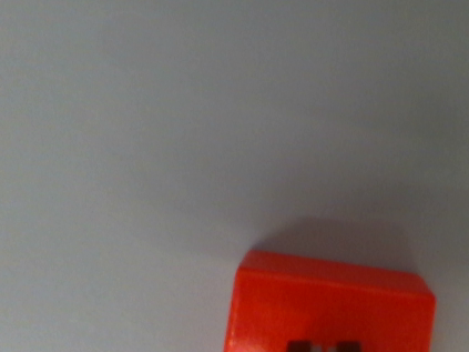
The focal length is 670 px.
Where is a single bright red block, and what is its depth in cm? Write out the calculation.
Position in the image: (327, 321)
Edge pixels: (230, 320), (429, 346)
Apparent span = sqrt((429 - 230)^2 + (346 - 320)^2) = 201 px
True span ≈ 4.3 cm
Depth = focal length * true span / apparent span = 670 * 4.3 / 201 = 14.3 cm
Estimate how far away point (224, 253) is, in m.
0.165
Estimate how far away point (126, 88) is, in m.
0.164
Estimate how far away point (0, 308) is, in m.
0.165
